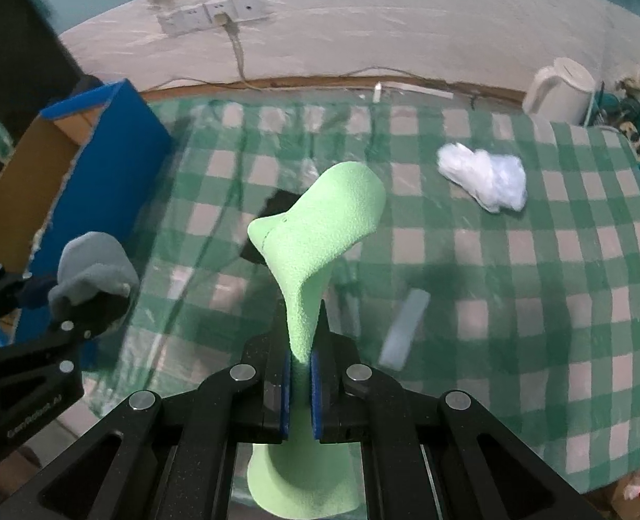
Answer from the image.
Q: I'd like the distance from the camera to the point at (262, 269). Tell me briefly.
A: 29.4 cm or so.
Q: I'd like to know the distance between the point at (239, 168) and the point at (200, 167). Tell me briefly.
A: Approximately 4.6 cm.
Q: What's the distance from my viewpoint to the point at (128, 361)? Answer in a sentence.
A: That's 25.7 cm.
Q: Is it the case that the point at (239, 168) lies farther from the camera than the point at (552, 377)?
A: Yes
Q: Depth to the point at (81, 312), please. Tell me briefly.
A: Roughly 13.2 cm from the viewpoint.
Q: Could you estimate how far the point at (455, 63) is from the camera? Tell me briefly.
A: Depth: 70.9 cm.
